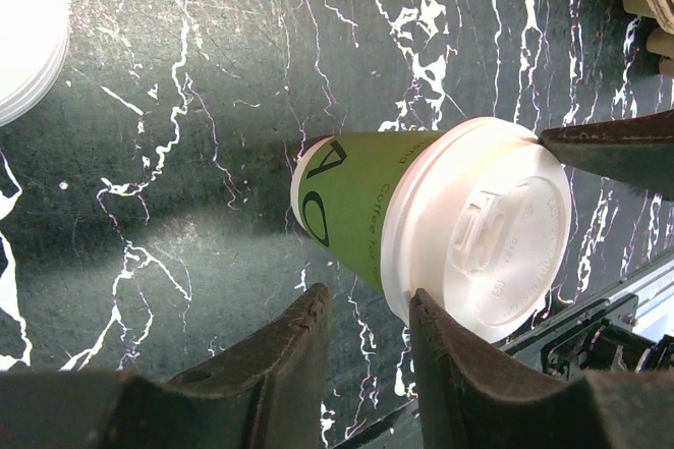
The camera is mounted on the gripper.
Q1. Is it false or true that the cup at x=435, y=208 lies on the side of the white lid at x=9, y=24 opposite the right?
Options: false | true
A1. false

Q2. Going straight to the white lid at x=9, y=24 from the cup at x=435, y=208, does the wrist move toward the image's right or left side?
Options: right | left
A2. left

